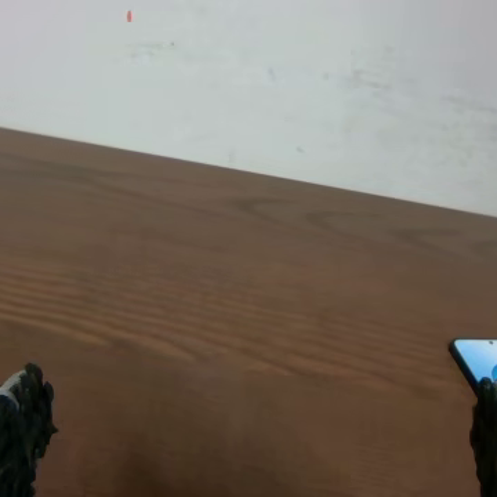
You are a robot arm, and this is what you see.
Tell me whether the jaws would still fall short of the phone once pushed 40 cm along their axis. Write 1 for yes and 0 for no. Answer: 0
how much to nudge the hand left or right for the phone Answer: Right: 18 cm.
